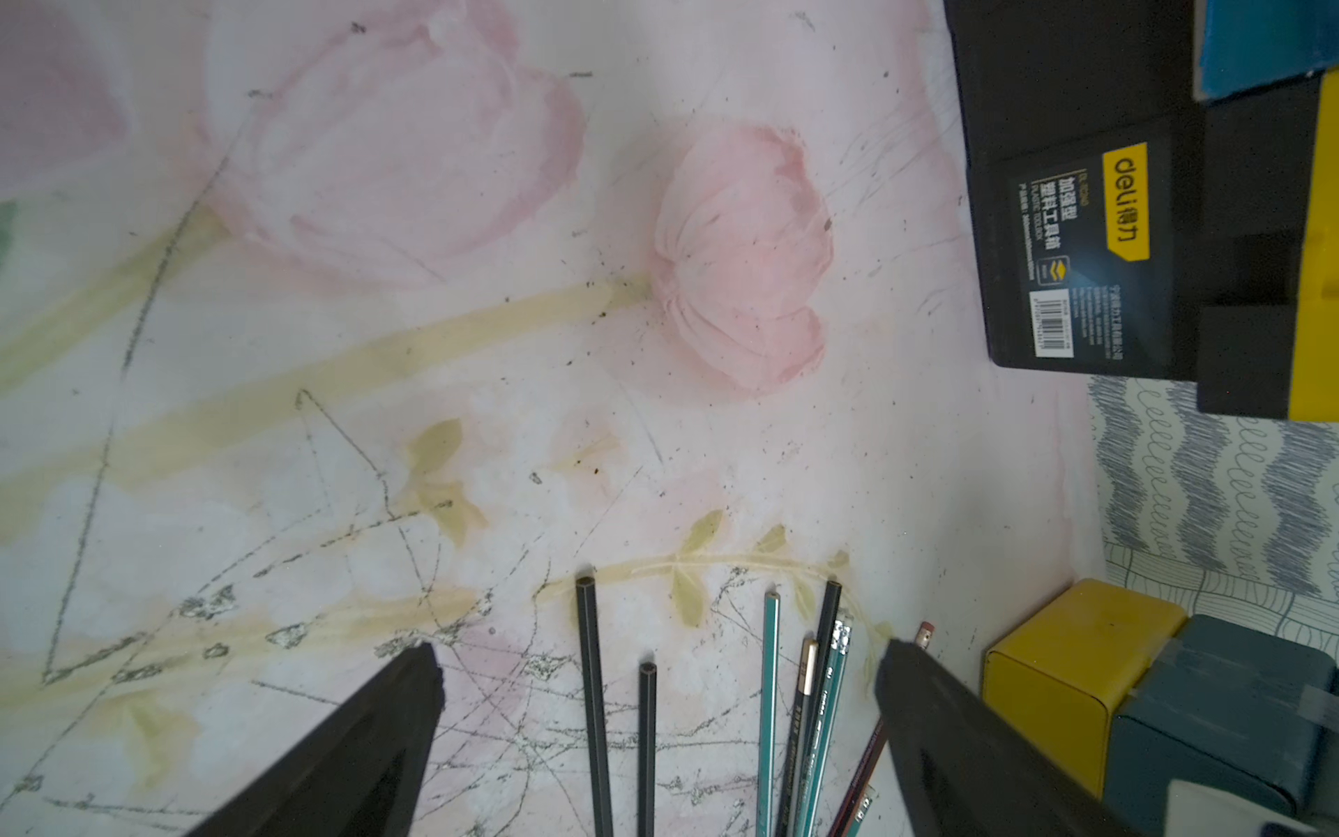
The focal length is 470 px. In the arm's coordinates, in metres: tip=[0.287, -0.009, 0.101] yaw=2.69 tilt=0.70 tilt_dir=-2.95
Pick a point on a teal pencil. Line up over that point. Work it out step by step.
Teal pencil: pixel (774, 600)
Where the gripper would land: (526, 547)
Gap right in the image ≈ 0.121 m
Gap up in the image ≈ -0.048 m
Image right, in the arm's axes = (cos(yaw), sin(yaw)) = (cos(2.69), sin(2.69)) = (-0.900, 0.436)
Image up, in the arm's axes = (-sin(yaw), cos(yaw)) = (-0.436, -0.900)
Move = gap right × image right + gap up × image up = 0.121 × (-0.900, 0.436) + (-0.048) × (-0.436, -0.900) = (-0.088, 0.096) m
Target = tip + move = (0.287, -0.009) + (-0.088, 0.096) = (0.199, 0.087) m
Distance to move = √((-0.088)² + 0.096²) = 0.130 m
Lined up already (within 0.02 m)? 0.130 ≥ 0.02, so no
